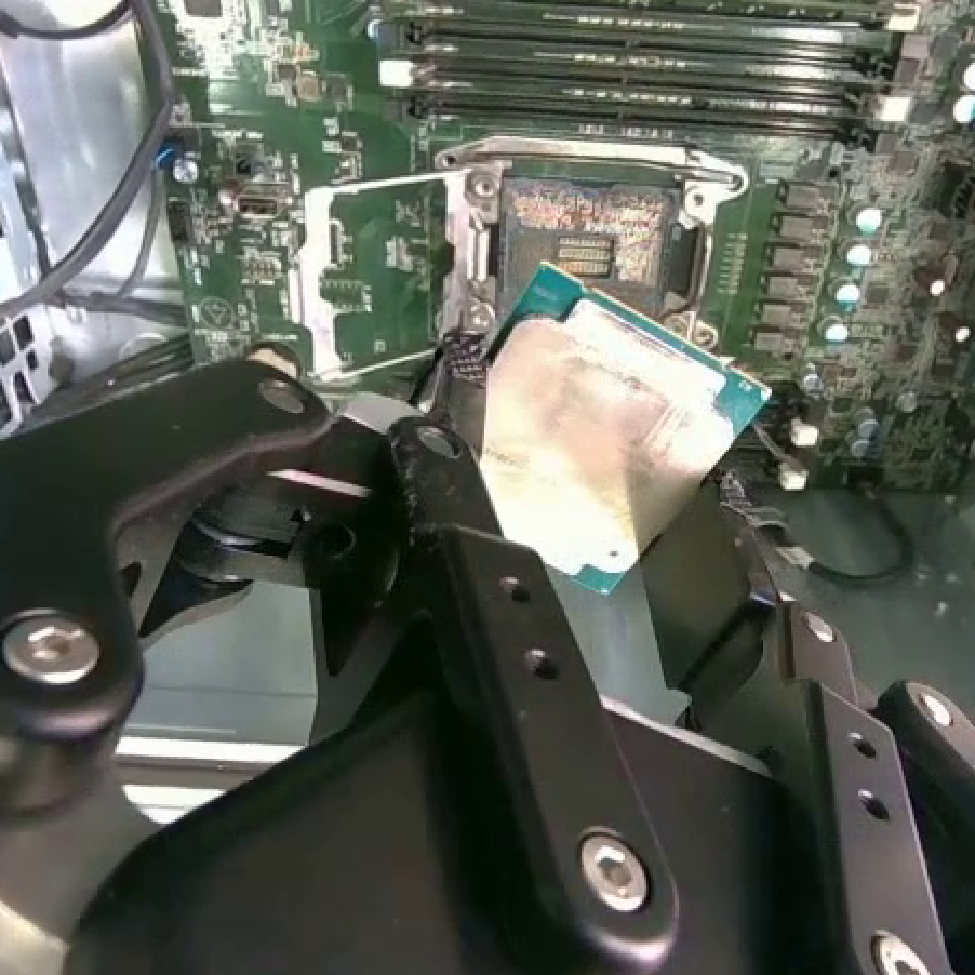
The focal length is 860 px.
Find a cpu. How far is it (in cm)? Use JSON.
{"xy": [621, 426], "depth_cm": 14.3}
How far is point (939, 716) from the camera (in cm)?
10.8
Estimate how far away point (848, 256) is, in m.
0.286
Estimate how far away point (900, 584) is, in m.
0.306
